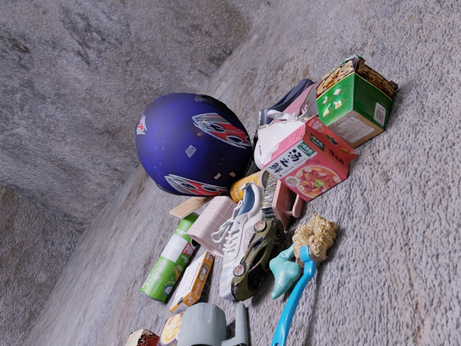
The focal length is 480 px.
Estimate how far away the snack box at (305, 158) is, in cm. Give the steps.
Opposite edges: (287, 136), (339, 183)
Actual size across the view ≈ 12.3 cm
Size in the image = √((339 − 287)² + (183 − 136)²) = 70 px
Depth = focal length × actual size / size in the image = 480 × 12.3 / 70 = 84.3 cm
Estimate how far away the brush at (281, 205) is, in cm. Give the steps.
Opposite edges: (264, 190), (300, 215)
Actual size across the view ≈ 8.4 cm
Size in the image = √((300 − 264)² + (215 − 190)²) = 44 px
Depth = focal length × actual size / size in the image = 480 × 8.4 / 44 = 91.6 cm
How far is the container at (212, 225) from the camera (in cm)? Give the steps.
Opposite edges: (235, 202), (202, 246)
Actual size across the view ≈ 12.2 cm
Size in the image = √((235 − 202)² + (246 − 202)²) = 55 px
Depth = focal length × actual size / size in the image = 480 × 12.2 / 55 = 106.5 cm
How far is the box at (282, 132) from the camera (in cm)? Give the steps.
Opposite edges: (259, 168), (314, 116)
Actual size across the view ≈ 15.0 cm
Size in the image = √((314 − 259)² + (168 − 116)²) = 76 px
Depth = focal length × actual size / size in the image = 480 × 15.0 / 76 = 94.7 cm
